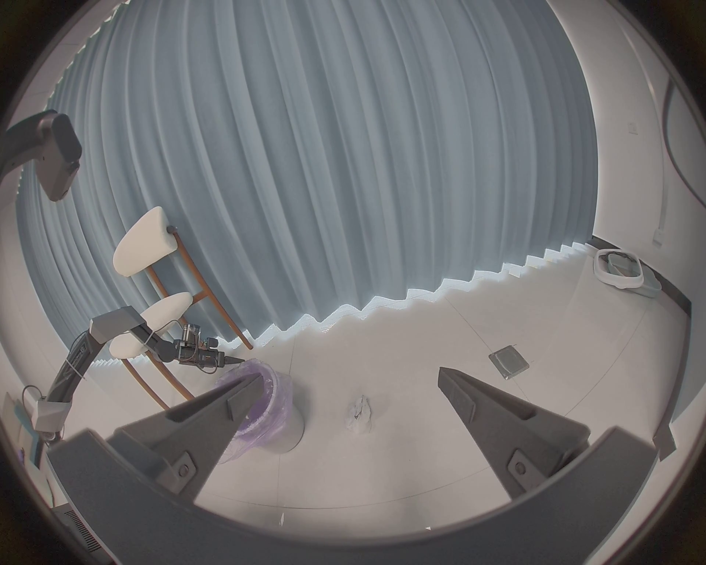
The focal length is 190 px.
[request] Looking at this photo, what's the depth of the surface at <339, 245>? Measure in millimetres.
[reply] 805 mm
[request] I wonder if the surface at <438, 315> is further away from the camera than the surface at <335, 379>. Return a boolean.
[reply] True
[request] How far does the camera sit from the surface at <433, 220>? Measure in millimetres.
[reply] 776 mm
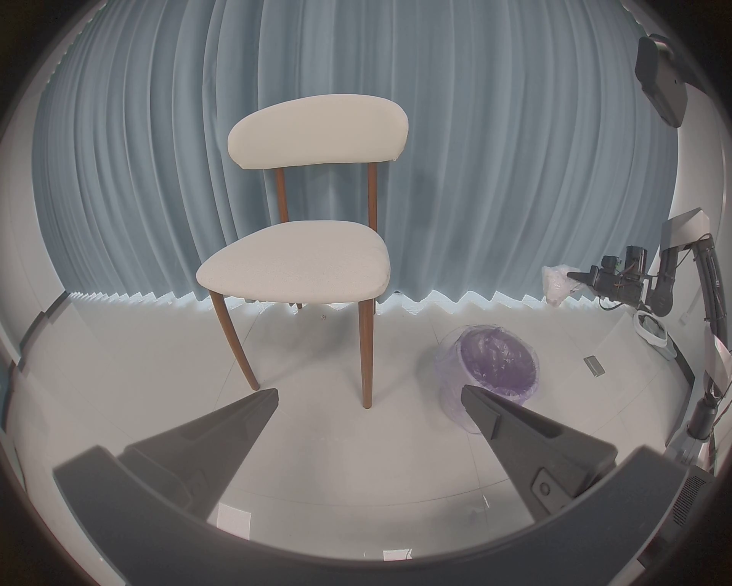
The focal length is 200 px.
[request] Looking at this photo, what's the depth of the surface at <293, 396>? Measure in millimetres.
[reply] 628 mm
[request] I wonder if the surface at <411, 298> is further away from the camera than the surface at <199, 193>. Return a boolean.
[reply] True
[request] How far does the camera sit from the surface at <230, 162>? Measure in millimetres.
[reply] 544 mm
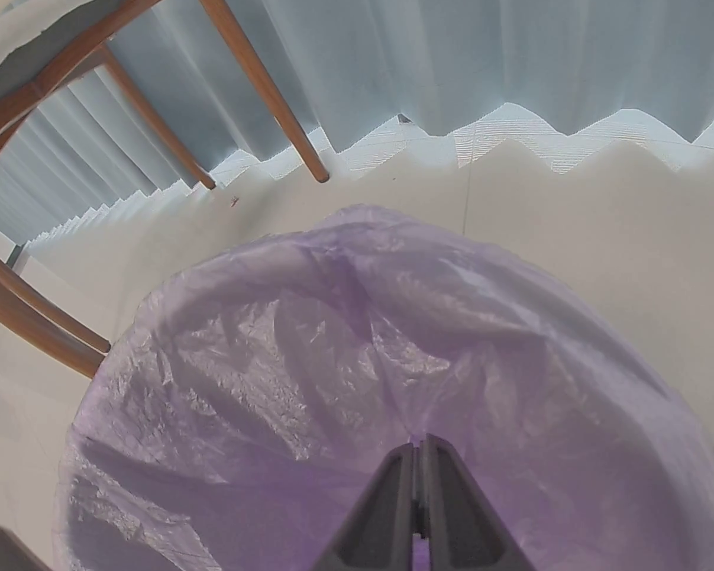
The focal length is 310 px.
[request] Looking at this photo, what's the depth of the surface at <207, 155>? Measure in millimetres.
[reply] 672 mm
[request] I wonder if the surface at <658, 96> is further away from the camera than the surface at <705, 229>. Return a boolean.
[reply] True
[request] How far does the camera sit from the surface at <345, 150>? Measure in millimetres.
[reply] 590 mm
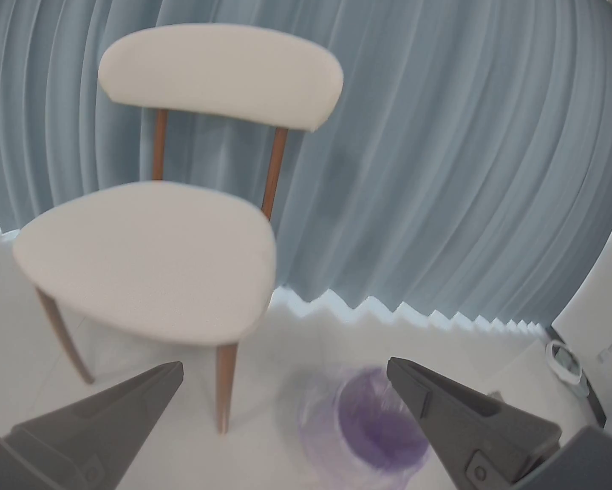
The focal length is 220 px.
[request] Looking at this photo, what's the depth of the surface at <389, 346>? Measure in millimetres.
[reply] 836 mm
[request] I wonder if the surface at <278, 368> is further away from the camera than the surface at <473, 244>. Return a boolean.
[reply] False
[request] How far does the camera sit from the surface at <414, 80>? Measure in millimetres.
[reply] 524 mm
